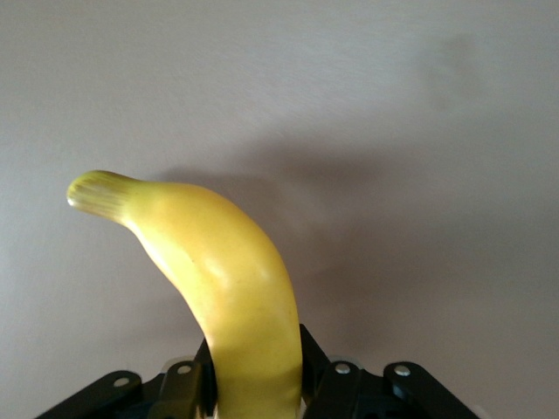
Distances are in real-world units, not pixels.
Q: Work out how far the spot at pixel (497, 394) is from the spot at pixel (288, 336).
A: That's roughly 14.7 cm.
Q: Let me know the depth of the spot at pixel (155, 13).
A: Its depth is about 15.6 cm.
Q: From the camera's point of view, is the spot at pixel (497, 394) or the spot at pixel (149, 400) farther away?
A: the spot at pixel (497, 394)
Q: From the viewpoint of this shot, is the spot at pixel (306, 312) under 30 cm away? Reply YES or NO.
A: YES
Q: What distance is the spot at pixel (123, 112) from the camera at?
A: Around 16.9 cm.
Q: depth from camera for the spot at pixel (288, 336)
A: Depth: 11.5 cm.
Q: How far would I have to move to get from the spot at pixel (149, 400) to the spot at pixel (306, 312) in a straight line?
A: Close to 9.6 cm.
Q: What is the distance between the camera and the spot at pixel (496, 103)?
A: 14.9 cm or so.
